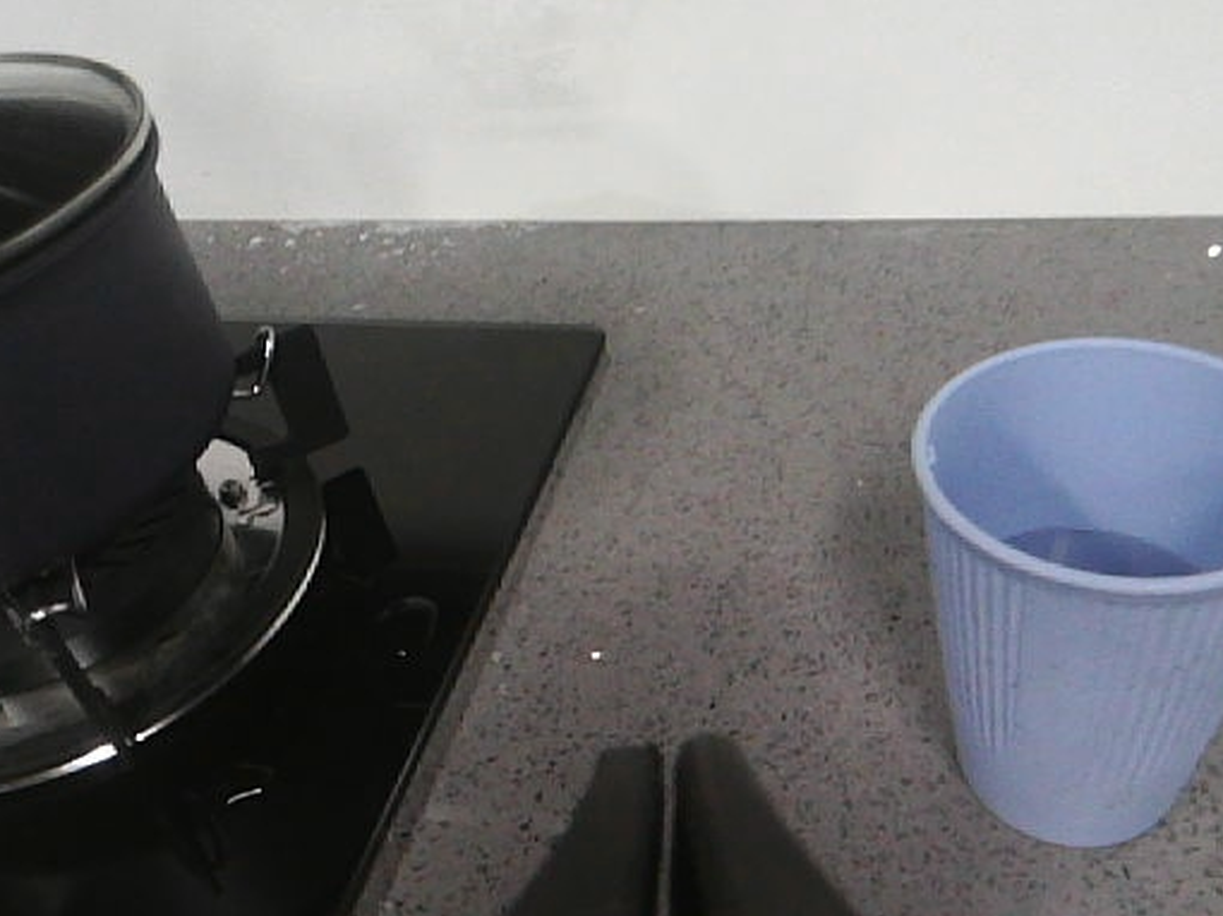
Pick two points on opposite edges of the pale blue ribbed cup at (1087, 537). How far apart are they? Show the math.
Actual size ≈ 11.3 cm
Endpoints: (963, 766), (1189, 351)
Size in pixels = √((1189 - 963)² + (766 - 351)²) = 473 px
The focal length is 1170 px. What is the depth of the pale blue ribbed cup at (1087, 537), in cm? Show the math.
Depth = focal length × actual size / size in pixels = 1170 × 11.3 / 473 = 28.0 cm
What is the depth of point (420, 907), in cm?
30.0
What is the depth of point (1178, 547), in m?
0.280
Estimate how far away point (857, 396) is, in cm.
43.7
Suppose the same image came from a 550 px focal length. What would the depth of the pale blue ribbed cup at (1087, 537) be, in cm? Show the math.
Depth = focal length × actual size / size in pixels = 550 × 11.3 / 473 = 13.1 cm
